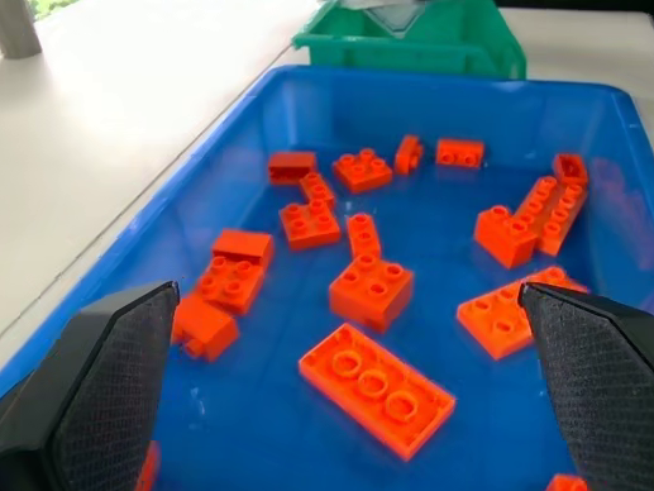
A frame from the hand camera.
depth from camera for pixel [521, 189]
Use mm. Pixel [521, 189] sits about 326 millimetres away.
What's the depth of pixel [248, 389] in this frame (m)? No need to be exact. I'd estimate 0.22 metres.
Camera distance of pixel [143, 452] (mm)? Maybe 77 millimetres.
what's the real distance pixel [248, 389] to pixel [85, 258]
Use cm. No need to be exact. About 14 centimetres.
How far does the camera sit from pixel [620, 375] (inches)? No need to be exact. About 3 inches from the camera.
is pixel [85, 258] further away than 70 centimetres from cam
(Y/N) N
